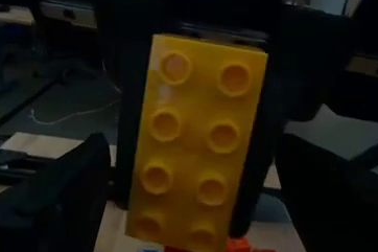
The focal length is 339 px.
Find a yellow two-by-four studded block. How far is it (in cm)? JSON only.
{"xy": [195, 138], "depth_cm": 9.4}
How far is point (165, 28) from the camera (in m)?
0.133
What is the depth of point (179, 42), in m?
0.090
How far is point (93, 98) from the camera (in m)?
3.043
